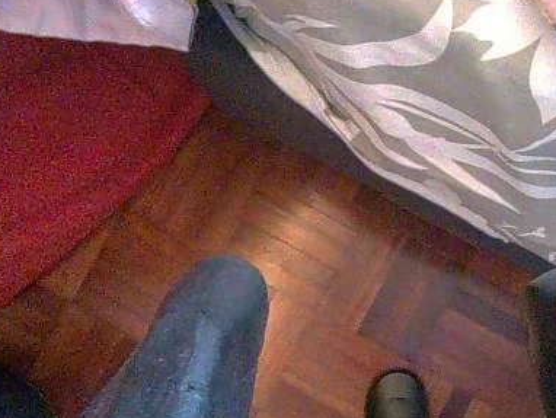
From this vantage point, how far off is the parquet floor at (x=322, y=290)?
64.1cm.
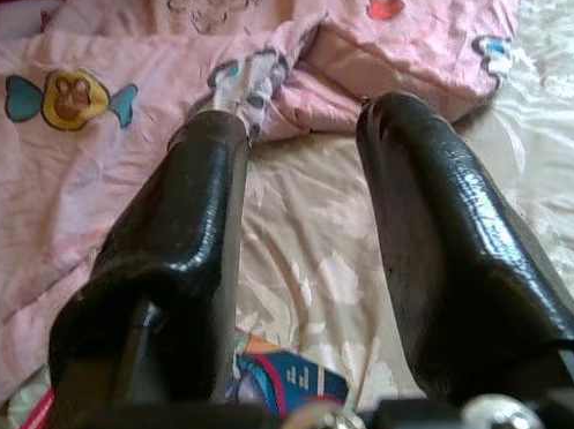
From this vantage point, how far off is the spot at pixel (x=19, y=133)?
44.4cm.
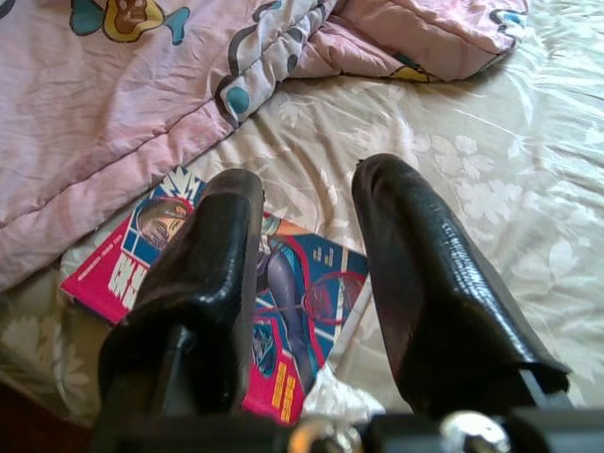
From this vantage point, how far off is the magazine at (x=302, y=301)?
29.4cm.
